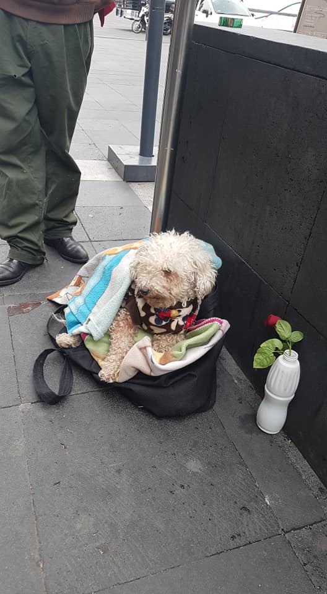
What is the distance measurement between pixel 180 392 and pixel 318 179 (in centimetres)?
111

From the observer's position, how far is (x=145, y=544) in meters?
1.68

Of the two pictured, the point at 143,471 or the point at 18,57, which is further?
the point at 18,57

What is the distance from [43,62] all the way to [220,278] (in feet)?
5.39

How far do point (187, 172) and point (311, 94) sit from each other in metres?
1.21

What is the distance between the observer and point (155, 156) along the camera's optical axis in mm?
5305

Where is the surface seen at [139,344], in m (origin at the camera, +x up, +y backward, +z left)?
(-0.23, -2.19, 0.12)

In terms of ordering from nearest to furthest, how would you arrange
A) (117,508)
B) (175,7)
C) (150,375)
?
(117,508) < (150,375) < (175,7)

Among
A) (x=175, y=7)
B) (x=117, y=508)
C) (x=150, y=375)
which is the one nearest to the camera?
(x=117, y=508)

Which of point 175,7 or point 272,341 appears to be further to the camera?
point 175,7

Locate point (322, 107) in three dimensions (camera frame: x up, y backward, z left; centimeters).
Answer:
(74, -179, -62)

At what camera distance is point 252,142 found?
88.4 inches

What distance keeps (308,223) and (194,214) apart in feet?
3.74

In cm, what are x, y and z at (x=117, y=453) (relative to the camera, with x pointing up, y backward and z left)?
(-68, -200, 20)

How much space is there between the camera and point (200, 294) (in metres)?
2.14

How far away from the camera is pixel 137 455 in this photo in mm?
1998

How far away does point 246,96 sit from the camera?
89.4 inches

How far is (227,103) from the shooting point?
96.3 inches

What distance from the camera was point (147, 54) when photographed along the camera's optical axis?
15.9ft

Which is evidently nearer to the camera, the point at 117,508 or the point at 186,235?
the point at 117,508

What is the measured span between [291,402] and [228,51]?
5.97 feet

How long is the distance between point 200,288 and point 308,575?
1.19 meters

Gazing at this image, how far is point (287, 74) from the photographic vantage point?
1.97m
